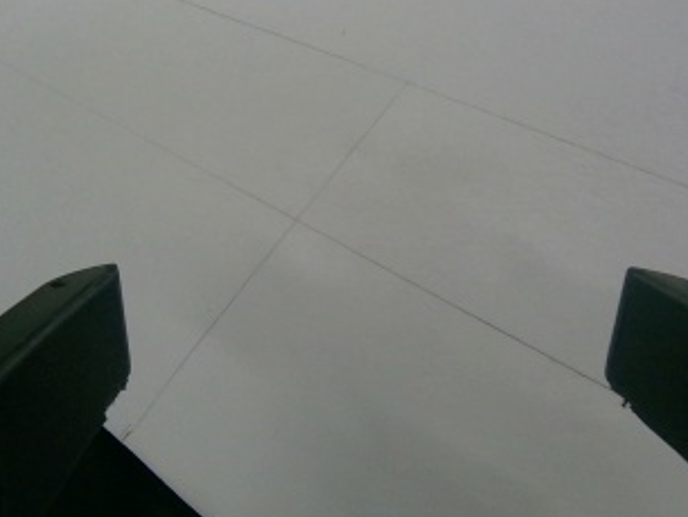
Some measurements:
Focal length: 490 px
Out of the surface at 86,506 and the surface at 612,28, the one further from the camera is the surface at 612,28.
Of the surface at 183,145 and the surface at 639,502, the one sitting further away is the surface at 183,145.
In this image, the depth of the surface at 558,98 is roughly 9.0 inches.
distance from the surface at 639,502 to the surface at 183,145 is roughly 9.0 inches
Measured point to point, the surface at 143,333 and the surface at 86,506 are 2.5 inches apart.
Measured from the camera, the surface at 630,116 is 8.7 inches away.
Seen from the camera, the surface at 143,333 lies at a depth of 7.6 inches.
